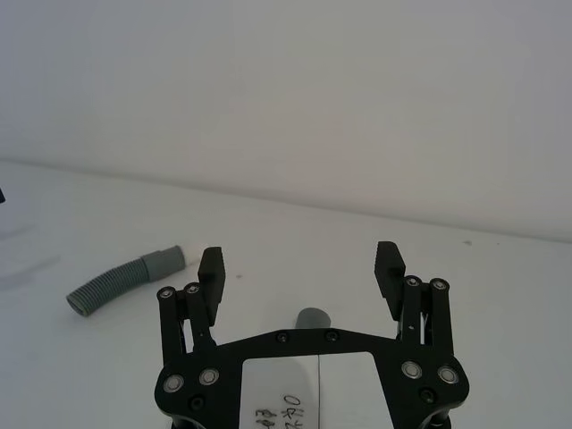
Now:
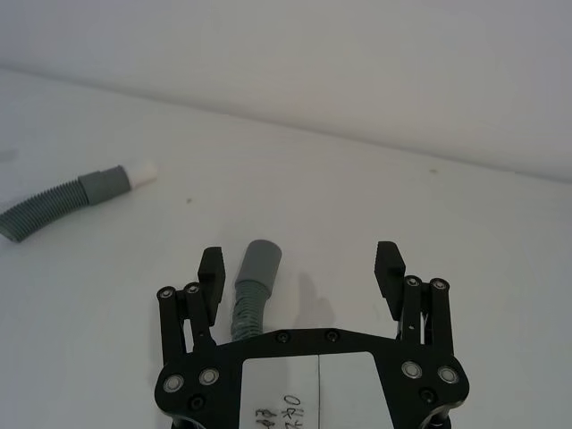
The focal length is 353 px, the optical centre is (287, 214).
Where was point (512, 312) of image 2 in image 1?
out of view
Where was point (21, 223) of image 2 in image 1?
[92, 297]
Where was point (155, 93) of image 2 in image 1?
[203, 185]
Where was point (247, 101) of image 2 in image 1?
[284, 187]
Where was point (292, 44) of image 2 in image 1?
[325, 137]
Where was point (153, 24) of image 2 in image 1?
[205, 128]
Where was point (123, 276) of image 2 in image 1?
hidden
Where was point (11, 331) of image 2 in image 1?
[78, 398]
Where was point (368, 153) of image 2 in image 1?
[401, 227]
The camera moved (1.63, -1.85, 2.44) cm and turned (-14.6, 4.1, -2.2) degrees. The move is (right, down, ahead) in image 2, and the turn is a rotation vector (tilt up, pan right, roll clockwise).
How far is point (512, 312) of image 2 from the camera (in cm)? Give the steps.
Match in image 1: out of view, so can't triangulate
Estimated depth ≈ 28.8 cm
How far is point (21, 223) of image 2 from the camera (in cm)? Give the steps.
Match in image 1: (92, 297)
Lens distortion: small
Corrected for the turn = (92, 297) rotated by (14.6, -4.1, 2.2) degrees = (62, 199)
Shift in x = 62 - 21 = 41 px
Pixels from centre = 62 - 287 = -225 px
Depth = (focal length · move right - pixels from centre · move ahead) / shift = (353 · 1.63 - (-225) · 2.44) / 41 = (575.39 - (-549)) / 41 = 1124.39 / 41 = 27.4 cm
